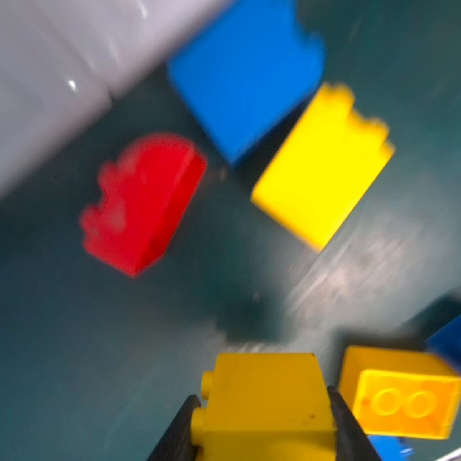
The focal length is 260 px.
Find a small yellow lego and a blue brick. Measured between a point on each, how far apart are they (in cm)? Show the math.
Small yellow lego: at (265, 418), depth ≈ 7.8 cm
Blue brick: at (247, 71), depth ≈ 8.5 cm
Gap across the image ≈ 10.2 cm
Depth gap = 8.5 − 7.8 = 0.7 cm
Distance = √(gap across the image² + depth gap²) = √(10.2² + 0.7²) = 10.2 cm
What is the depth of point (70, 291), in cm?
12.8
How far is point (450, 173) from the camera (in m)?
0.123
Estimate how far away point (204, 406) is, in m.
0.139
